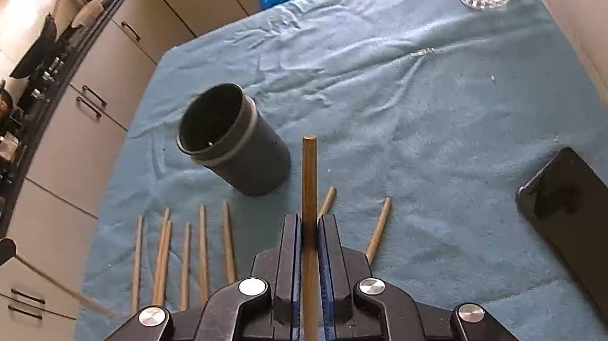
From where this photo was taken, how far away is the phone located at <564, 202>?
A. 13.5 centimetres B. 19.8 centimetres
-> B.
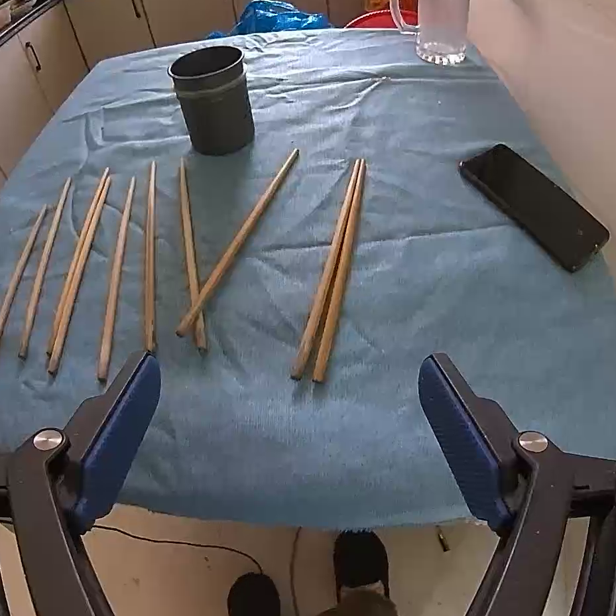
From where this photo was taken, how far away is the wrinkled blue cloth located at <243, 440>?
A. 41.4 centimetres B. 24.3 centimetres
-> B.
